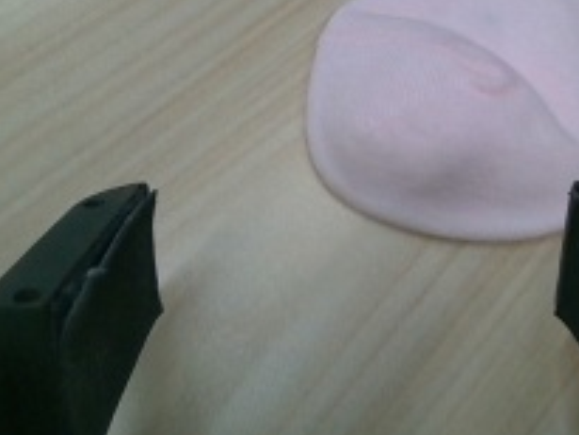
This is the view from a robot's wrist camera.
Operator: Checking: how far is point (91, 379) from my camera right now? [mm]
Robot: Approx. 74 mm
Operator: Camera distance of point (83, 419)? [mm]
Robot: Approx. 72 mm
Operator: Is the gap between the camera and point (235, 40) smaller than 80 mm? (yes/no)
Robot: No
Operator: What's the straight distance from point (337, 136) over to point (83, 419)? [mm]
Robot: Approx. 86 mm
Operator: Estimate the camera's range to point (24, 306). [mm]
Robot: Approx. 65 mm
Operator: Camera-to-point (337, 136) range? [mm]
Robot: Approx. 139 mm
Operator: Can you see whether point (563, 295) or point (57, 320) is farther from the camera?
Robot: Point (563, 295)
Operator: How far apart are point (91, 379) and point (24, 306) in real space, point to point? [mm]
Robot: Approx. 14 mm
